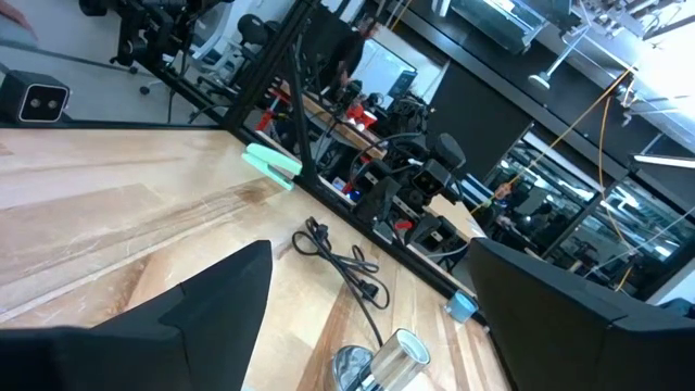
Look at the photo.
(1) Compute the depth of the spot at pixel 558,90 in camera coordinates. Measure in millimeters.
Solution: 3501
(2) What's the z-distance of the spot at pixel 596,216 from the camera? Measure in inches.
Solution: 140.1
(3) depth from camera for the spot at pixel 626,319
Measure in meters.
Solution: 0.060
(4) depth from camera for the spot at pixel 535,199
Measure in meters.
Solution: 3.590
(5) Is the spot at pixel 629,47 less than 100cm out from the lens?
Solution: No.
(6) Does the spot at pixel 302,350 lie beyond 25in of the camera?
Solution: No.
